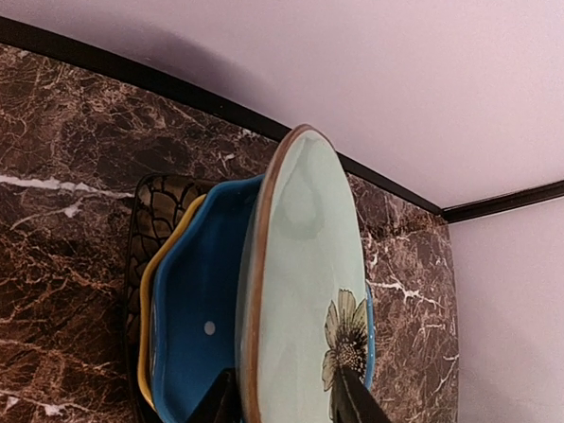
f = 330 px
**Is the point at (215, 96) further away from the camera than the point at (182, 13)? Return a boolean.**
true

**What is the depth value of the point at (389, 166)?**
44.5 cm

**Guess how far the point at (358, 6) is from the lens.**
18.6 cm

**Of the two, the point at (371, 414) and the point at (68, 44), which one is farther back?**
the point at (68, 44)

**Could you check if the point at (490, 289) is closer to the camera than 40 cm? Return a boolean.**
false

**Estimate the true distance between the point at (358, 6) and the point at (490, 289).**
68.3 cm

